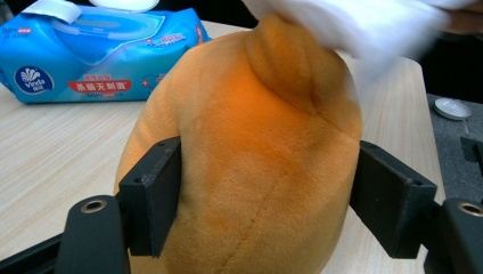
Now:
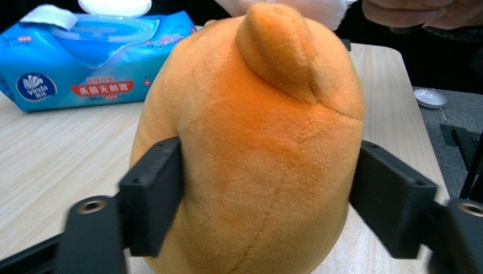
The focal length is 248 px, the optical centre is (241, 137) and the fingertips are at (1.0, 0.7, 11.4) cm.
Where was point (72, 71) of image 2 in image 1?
[69, 66]
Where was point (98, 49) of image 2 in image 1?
[96, 46]
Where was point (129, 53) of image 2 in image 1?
[127, 51]
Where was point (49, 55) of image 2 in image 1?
[47, 49]
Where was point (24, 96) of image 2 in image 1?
[22, 88]
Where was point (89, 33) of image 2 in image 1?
[90, 28]
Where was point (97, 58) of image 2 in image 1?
[94, 55]
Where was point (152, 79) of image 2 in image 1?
[151, 79]
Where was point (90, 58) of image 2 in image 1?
[87, 55]
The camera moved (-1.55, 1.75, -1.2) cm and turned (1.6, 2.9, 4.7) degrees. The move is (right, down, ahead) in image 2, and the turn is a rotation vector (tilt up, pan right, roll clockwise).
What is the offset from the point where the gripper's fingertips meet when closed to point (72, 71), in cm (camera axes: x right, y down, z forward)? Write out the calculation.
Same point in image 1: (69, 66)
Lens distortion: small
With the camera's turn undone = (69, 66) rotated by (-1.6, -2.9, -4.7) degrees = (46, 86)
Parallax in x = 46 − 72 = -26 px
Pixels from centre = 46 − 241 = -195 px
Depth = (focal length × move right − pixels from centre × move ahead) ÷ parallax = (248 × (-1.55) − (-195) × (-1.2)) ÷ (-26) = (-384.4 − 234) ÷ (-26) = -618.4 ÷ (-26) = 23.8 cm
Right of the camera ≈ -16.4 cm
Down from the camera ≈ -6.4 cm
From the fingertips = (right, down, depth) − fingertips = (-16.4, -6.4, 23.8) − (1.0, 0.7, 11.4) = (-17.4, -7.1, 12.4) cm
Between the fingers? no
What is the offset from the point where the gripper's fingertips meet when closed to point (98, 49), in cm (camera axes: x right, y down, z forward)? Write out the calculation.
Same point in image 1: (96, 46)
Lens distortion: small
With the camera's turn undone = (96, 46) rotated by (-1.6, -2.9, -4.7) degrees = (73, 64)
Parallax in x = 73 − 98 = -25 px
Pixels from centre = 73 − 241 = -168 px
Depth = (focal length × move right − pixels from centre × move ahead) ÷ parallax = (248 × (-1.55) − (-168) × (-1.2)) ÷ (-25) = (-384.4 − 201.6) ÷ (-25) = -586 ÷ (-25) = 23.4 cm
Right of the camera = (x − centre x) × depth ÷ focal length = (98 − 241) × 23.4 ÷ 248 = -13.5 cm
Down from the camera = (y − centre y) × depth ÷ focal length = (49 − 137) × 23.4 ÷ 248 = -8.3 cm
From the fingertips = (right, down, depth) − fingertips = (-13.5, -8.3, 23.4) − (1.0, 0.7, 11.4) = (-14.5, -9.0, 12.0) cm
Between the fingers? no
